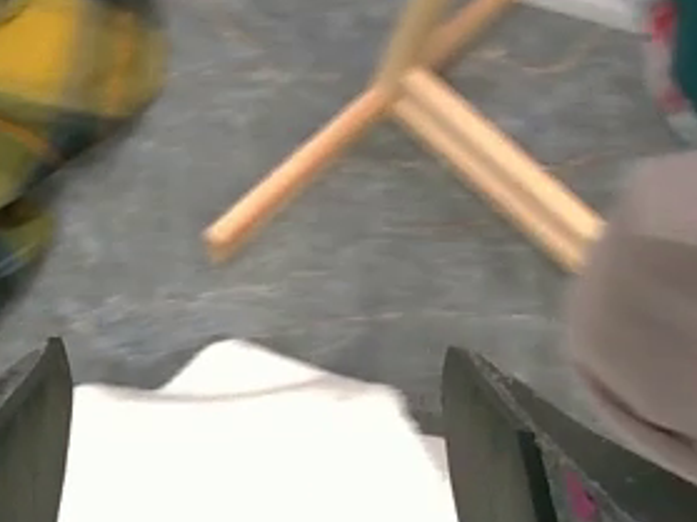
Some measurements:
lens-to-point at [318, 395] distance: 43 cm
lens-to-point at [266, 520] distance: 40 cm
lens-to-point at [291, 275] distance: 50 cm
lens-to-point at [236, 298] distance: 48 cm
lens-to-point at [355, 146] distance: 53 cm
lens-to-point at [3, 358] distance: 45 cm
